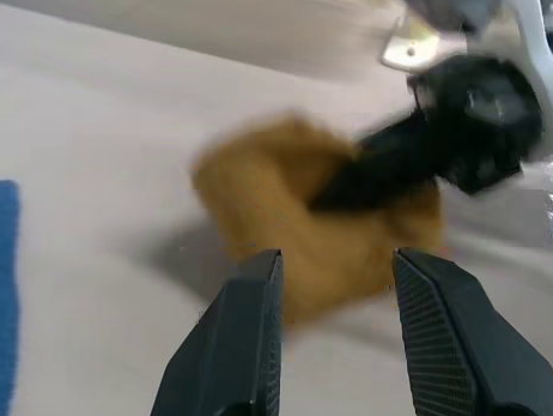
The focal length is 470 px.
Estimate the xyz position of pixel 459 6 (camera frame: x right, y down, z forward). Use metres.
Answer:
(0.071, -0.079, 0.182)

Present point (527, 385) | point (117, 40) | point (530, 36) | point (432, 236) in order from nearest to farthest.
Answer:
1. point (527, 385)
2. point (530, 36)
3. point (432, 236)
4. point (117, 40)

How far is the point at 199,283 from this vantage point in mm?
198

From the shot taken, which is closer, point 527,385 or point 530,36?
point 527,385

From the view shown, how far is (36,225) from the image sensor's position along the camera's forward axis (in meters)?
0.218

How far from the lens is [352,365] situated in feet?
0.555

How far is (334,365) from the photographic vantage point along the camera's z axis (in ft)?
0.553

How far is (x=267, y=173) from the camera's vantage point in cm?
19.4

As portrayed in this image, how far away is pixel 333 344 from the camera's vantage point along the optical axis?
0.176 meters

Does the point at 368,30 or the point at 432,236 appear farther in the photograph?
the point at 368,30

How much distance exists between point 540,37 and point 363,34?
297 millimetres

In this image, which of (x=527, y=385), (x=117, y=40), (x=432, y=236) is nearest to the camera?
(x=527, y=385)

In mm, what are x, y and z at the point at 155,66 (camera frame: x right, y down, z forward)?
(-92, -107, 363)

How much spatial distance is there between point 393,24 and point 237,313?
47.2cm

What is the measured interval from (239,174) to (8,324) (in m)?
0.102

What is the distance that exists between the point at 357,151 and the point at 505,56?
2.80 inches

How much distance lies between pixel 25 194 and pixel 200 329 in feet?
0.655

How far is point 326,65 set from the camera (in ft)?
1.290

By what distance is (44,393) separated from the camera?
6.15 inches

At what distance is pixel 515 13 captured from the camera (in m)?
0.176

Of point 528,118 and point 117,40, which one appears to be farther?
point 117,40

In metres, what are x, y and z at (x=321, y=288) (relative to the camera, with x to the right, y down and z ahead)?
(0.018, 0.031, 0.181)

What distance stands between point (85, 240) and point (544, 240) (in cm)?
23.0
